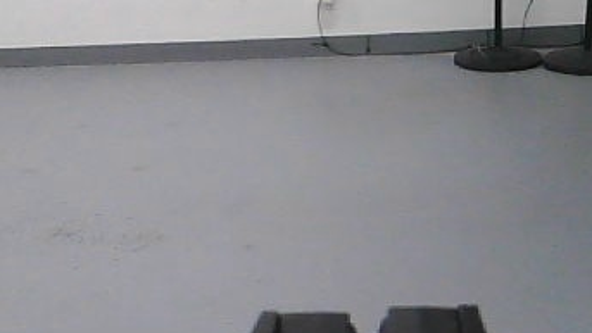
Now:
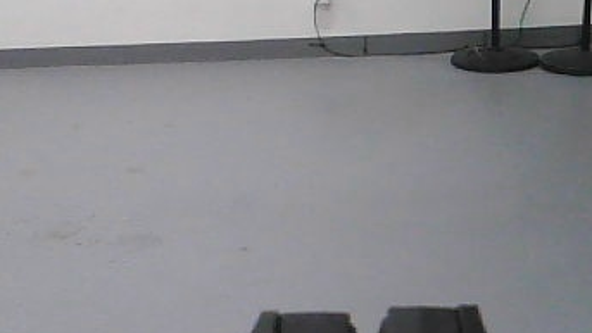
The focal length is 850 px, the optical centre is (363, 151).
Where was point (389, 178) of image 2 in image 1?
[391, 177]
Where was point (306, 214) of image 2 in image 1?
[309, 213]
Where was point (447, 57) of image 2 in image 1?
[450, 57]
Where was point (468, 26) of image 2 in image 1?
[471, 26]
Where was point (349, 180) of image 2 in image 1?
[352, 179]
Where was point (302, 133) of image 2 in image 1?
[305, 132]
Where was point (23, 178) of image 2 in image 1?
[27, 177]
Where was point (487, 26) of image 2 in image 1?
[490, 26]
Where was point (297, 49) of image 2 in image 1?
[300, 48]
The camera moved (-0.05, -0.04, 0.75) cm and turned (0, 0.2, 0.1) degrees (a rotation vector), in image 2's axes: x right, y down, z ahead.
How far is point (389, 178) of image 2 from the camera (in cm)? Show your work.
Same point in image 1: (391, 177)
Lens distortion: small
Corrected for the turn = (391, 177) rotated by (0, -0.2, -0.1) degrees = (388, 177)
Disparity in x = 388 - 389 = -1 px, too small to triangulate
Depth by eye: about 260.1 cm
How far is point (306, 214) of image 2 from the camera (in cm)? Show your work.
Same point in image 1: (309, 213)
Lens distortion: small
Corrected for the turn = (309, 213) rotated by (0, -0.2, -0.1) degrees = (306, 213)
Disparity in y = 213 - 214 = -1 px, too small to triangulate
Depth by eye: about 237.5 cm
